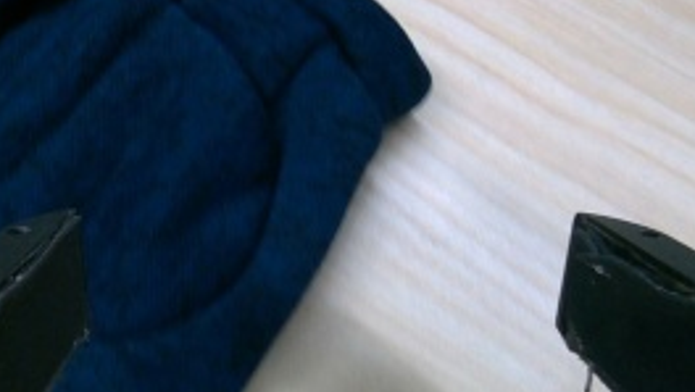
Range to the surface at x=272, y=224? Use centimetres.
15.3 cm.
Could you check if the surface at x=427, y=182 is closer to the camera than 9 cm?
No.
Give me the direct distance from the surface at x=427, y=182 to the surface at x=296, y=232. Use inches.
1.8 in.
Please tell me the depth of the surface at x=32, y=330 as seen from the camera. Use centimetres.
7.0 cm.
